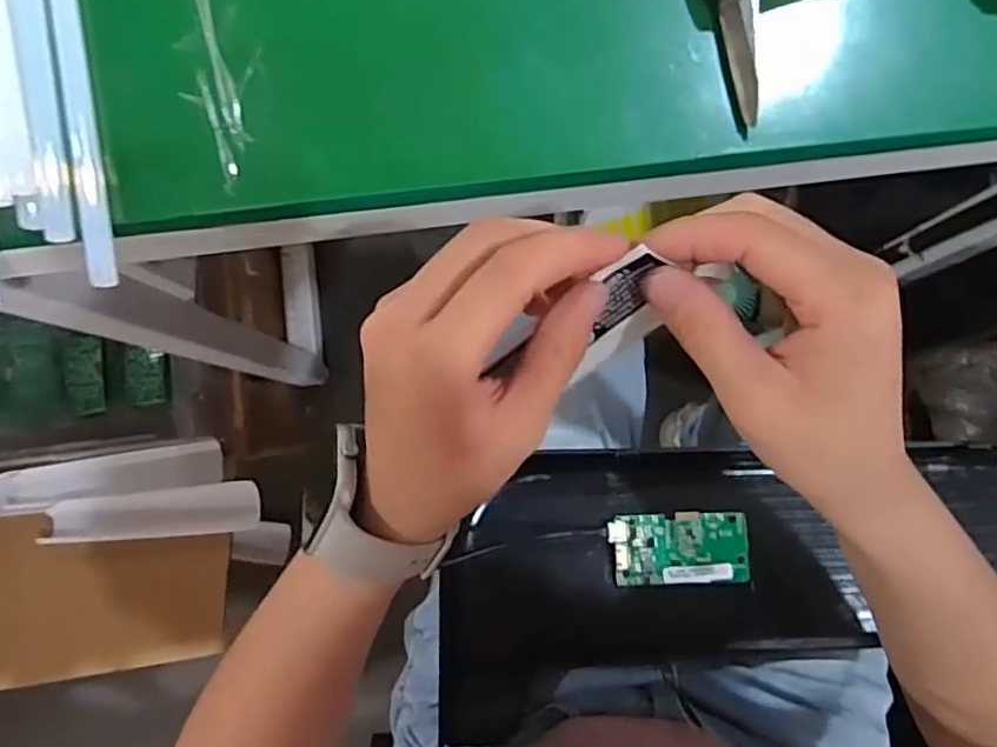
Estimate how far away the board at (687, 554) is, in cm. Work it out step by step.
Edges: (607, 542), (749, 537)
True span ≈ 10.1 cm
Span in the image = √((749 - 607)² + (542 - 537)²) = 142 px
Focal length ≈ 690 px
Distance = focal length × true span / span in the image = 690 × 10.1 / 142 = 49.1 cm
